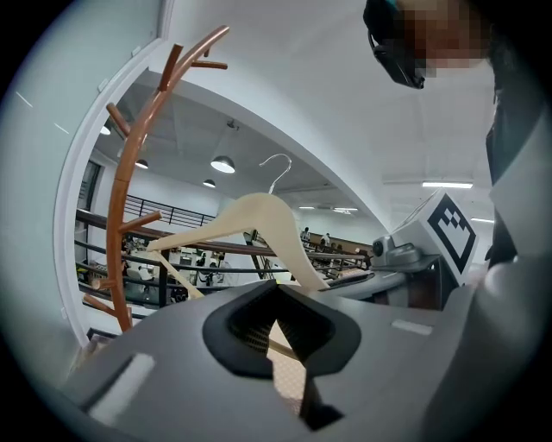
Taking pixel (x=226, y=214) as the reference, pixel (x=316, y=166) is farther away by one hundred fifty-six centimetres.
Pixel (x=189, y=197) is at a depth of five hundred ninety-three centimetres.
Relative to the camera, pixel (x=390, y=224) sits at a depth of five hundred twelve centimetres.
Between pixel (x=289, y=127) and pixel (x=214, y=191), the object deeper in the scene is pixel (x=214, y=191).
